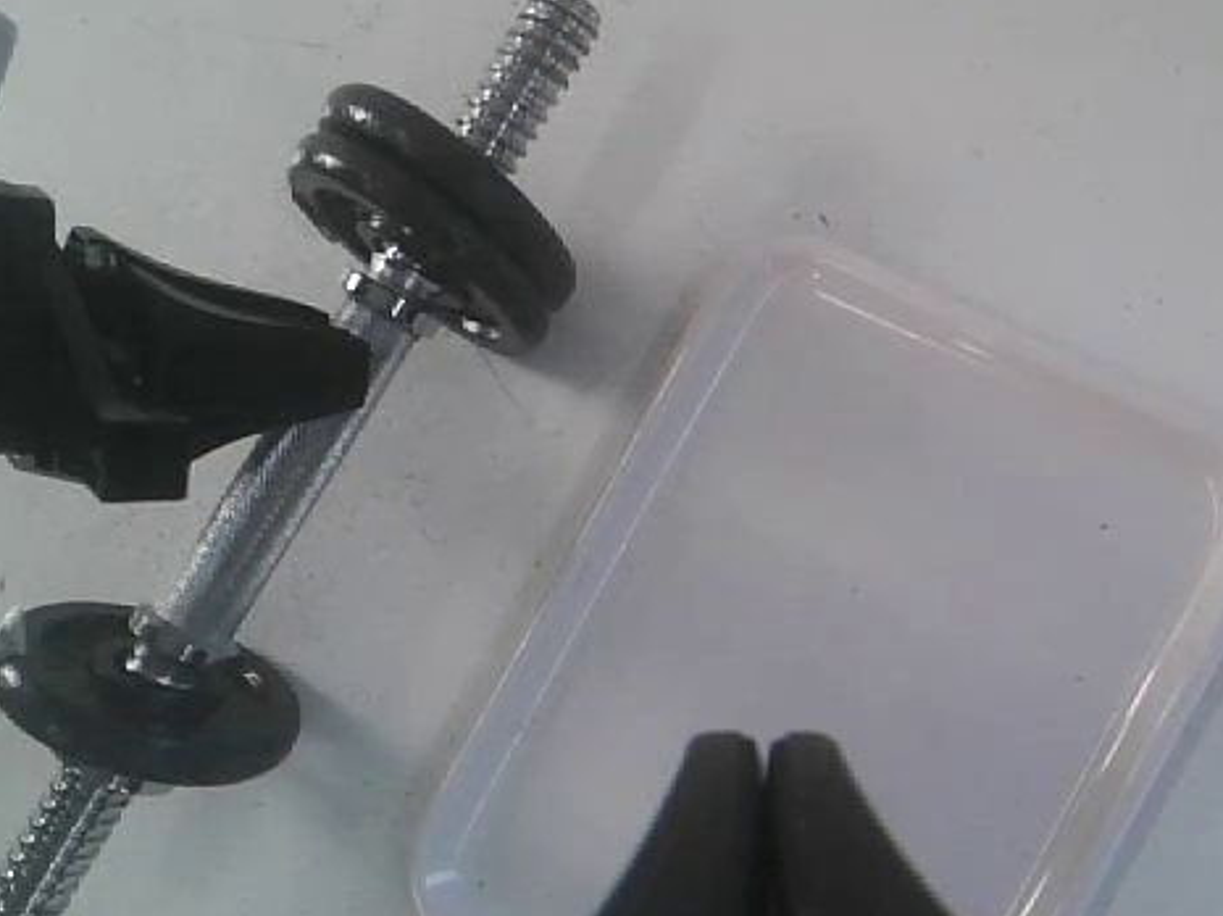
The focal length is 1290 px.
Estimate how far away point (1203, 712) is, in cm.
40.6
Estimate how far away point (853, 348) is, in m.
0.452
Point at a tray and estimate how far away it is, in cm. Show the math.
Location: (953, 517)
Edges: (573, 548), (1120, 847)
Size in the image = √((1120 - 573)² + (847 - 548)²) = 623 px
True size ≈ 20.6 cm
Distance from the camera = focal length · true size / size in the image = 1290 · 20.6 / 623 = 42.7 cm
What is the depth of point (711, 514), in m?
0.449
